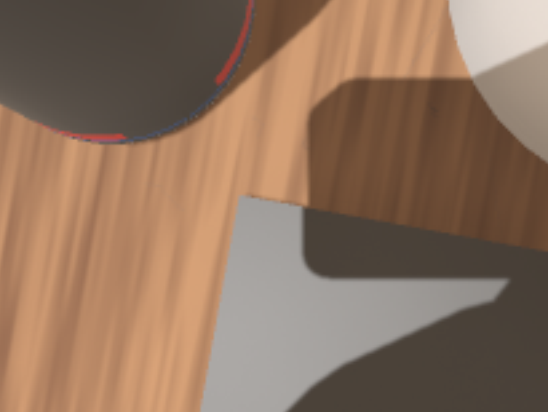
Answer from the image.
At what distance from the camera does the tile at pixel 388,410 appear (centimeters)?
18 cm.
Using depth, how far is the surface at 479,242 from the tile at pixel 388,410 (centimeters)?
3 cm.
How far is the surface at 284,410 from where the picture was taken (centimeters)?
18 cm.
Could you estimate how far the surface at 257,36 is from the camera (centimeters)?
19 cm.
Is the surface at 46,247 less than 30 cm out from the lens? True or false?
True.
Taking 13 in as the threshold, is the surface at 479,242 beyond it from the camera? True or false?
False.
